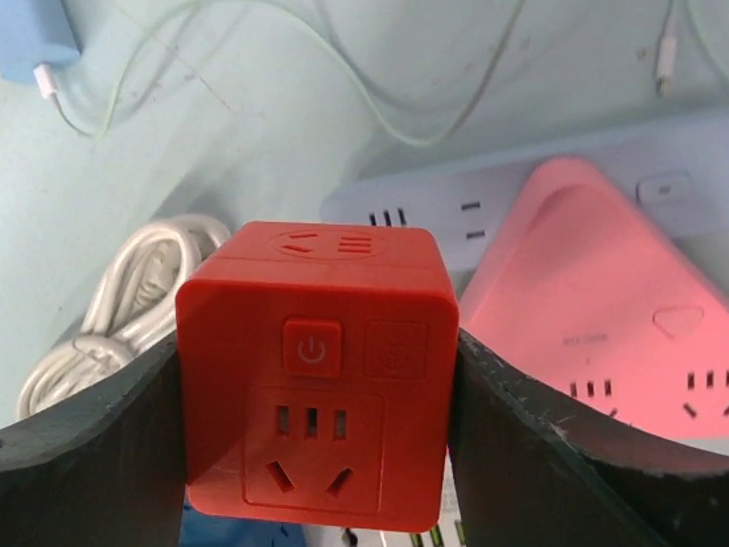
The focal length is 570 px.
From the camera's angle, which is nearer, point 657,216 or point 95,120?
point 657,216

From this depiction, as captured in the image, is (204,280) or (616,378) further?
(616,378)

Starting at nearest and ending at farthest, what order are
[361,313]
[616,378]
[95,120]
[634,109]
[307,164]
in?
[361,313] < [616,378] < [634,109] < [307,164] < [95,120]

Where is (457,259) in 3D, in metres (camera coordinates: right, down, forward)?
(0.039, -0.006, 0.249)

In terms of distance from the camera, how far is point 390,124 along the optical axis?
0.274 metres

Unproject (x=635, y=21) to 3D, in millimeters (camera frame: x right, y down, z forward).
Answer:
(114, -106, 247)

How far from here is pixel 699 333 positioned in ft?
0.701

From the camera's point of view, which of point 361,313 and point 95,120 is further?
point 95,120

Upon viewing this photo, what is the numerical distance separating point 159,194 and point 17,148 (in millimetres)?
100

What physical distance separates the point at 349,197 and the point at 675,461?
0.195 m

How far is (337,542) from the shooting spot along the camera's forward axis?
0.273 meters

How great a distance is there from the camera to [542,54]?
10.11 inches

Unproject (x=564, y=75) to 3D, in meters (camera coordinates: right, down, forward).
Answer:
(0.087, -0.087, 0.256)

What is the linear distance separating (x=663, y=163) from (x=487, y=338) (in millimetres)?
95

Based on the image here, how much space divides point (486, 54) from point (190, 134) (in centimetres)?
15.4

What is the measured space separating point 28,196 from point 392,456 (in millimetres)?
305

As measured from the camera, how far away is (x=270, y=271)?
120mm

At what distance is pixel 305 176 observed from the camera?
28.7 cm

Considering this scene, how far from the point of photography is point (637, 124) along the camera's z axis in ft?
0.788

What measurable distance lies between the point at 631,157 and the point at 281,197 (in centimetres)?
15.9

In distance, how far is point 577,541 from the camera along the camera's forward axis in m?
0.069

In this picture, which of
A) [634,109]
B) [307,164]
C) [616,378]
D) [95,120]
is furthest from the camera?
[95,120]

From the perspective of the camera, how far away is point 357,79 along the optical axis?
274mm
